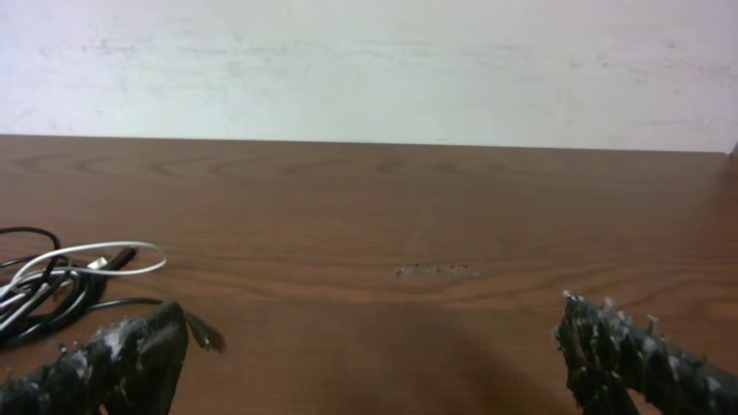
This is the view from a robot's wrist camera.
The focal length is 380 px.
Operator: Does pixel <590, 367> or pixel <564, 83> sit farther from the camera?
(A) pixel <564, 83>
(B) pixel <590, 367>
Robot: A
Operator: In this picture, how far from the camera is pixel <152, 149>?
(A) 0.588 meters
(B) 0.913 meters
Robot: A
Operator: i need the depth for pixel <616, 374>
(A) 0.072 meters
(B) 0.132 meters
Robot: A
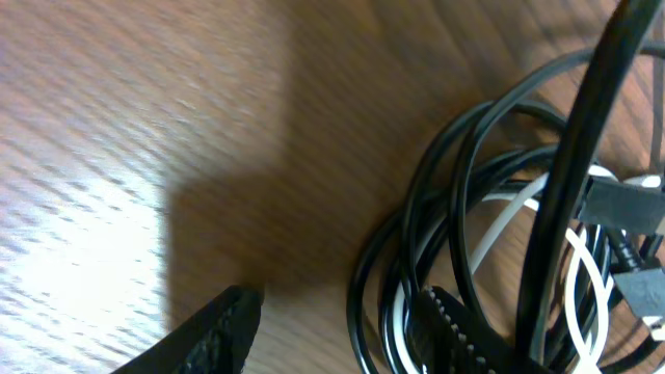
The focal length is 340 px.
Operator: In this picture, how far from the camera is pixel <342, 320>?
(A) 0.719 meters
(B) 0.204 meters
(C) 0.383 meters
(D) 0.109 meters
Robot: D
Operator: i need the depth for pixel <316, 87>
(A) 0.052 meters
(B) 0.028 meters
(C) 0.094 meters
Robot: C
